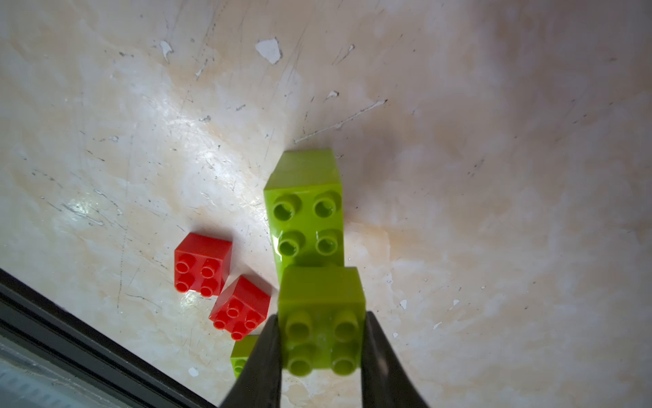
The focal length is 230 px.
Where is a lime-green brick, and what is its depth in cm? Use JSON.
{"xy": [320, 295], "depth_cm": 8.2}
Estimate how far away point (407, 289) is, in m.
0.187
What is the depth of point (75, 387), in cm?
22.5
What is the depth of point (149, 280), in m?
0.182
